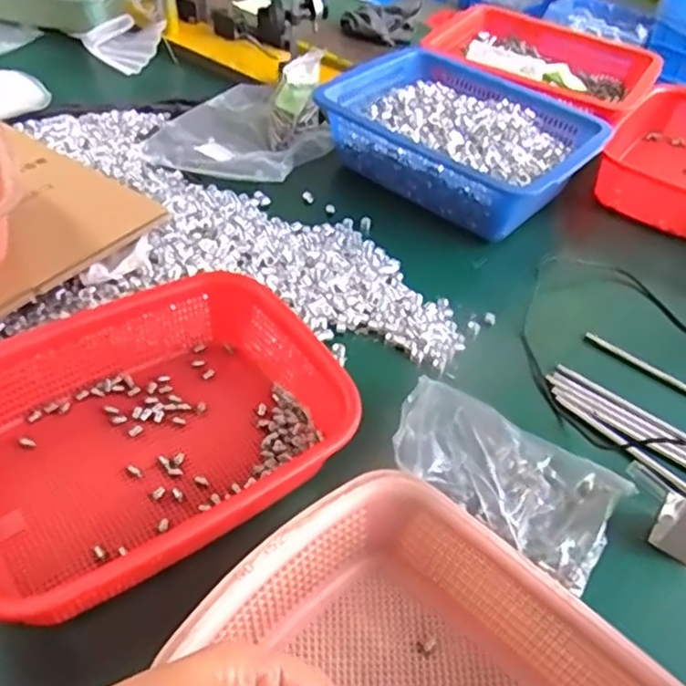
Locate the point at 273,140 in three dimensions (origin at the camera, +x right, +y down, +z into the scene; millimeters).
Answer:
(-89, -258, 849)

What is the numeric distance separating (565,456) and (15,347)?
44.9 cm

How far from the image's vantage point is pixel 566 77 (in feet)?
3.300

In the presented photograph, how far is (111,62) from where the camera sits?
39.90 inches

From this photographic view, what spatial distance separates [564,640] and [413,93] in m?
0.702

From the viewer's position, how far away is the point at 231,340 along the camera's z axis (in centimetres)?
59.3

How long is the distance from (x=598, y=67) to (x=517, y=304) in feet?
1.752

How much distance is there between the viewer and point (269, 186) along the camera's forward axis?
805 mm

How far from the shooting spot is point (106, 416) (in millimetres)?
537

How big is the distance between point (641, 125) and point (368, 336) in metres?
0.604

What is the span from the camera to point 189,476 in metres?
0.506

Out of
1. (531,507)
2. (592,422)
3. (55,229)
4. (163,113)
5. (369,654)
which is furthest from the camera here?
(163,113)

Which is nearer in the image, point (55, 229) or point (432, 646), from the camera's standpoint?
point (432, 646)

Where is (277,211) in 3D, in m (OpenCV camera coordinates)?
(-0.079, -0.159, 0.801)

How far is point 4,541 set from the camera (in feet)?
1.513

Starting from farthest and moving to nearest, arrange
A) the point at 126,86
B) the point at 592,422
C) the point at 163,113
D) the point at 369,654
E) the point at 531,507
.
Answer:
the point at 126,86 → the point at 163,113 → the point at 592,422 → the point at 531,507 → the point at 369,654

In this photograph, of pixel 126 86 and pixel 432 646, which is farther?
pixel 126 86

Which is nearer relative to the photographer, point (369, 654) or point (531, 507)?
point (369, 654)

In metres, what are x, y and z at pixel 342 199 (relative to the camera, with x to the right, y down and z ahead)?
(-0.001, -0.188, 0.869)

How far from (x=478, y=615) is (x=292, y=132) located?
25.76 inches

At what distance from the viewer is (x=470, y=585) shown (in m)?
0.436

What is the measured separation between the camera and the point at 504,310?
27.67 inches

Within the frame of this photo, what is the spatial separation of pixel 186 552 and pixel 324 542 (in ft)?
0.352
